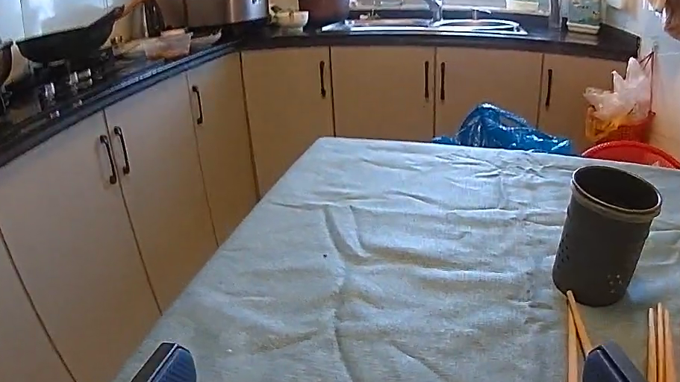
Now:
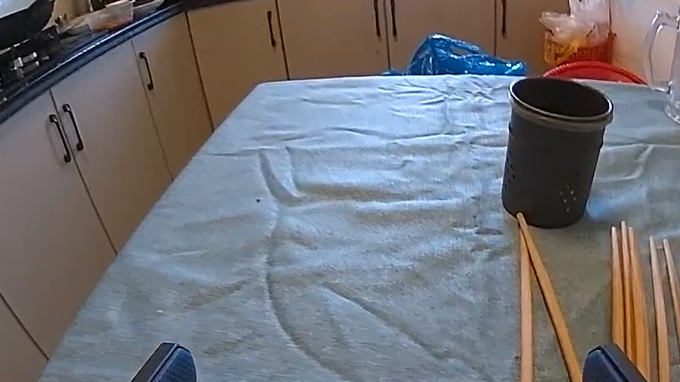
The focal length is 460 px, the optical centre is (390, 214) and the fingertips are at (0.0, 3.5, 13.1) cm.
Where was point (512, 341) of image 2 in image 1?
out of view
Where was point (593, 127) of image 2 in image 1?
[643, 219]
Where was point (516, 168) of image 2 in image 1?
[570, 249]
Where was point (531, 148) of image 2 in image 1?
[586, 234]
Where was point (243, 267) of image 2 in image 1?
[312, 318]
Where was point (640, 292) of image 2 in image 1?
[672, 369]
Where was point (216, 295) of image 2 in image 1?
[286, 342]
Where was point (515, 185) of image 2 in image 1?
[567, 265]
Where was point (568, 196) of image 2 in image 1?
[614, 279]
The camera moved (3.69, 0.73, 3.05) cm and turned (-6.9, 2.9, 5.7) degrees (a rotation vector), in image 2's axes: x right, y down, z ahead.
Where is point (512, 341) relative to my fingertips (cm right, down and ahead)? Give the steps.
Match in image 1: out of view, so can't triangulate
Depth ≈ 27.0 cm
Right of the camera ≈ 7.6 cm
Down from the camera ≈ 7.9 cm
From the fingertips = (right, down, depth) - fingertips = (7.6, 7.9, 27.0) - (0.0, 3.5, 13.1) = (7.6, 4.4, 13.9) cm
Between the fingers? no
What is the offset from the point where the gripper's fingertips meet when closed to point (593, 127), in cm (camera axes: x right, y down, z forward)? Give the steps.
Match in image 1: (643, 219)
Lens distortion: too large to triangulate
Depth ≈ 30.1 cm
Right of the camera ≈ 14.5 cm
Down from the camera ≈ -6.2 cm
From the fingertips = (right, down, depth) - fingertips = (14.5, -6.2, 30.1) - (0.0, 3.5, 13.1) = (14.5, -9.7, 17.0) cm
Between the fingers? no
